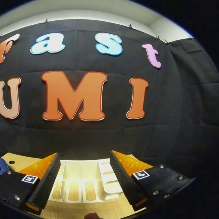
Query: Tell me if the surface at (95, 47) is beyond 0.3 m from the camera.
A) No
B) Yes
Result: B
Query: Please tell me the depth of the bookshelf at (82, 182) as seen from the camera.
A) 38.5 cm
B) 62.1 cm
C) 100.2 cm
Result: A
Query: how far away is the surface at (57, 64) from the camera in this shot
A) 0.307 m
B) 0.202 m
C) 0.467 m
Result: C
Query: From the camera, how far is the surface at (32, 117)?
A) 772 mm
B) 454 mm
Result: B
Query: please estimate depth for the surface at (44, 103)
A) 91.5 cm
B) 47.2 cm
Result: B
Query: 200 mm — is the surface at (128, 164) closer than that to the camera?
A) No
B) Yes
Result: B
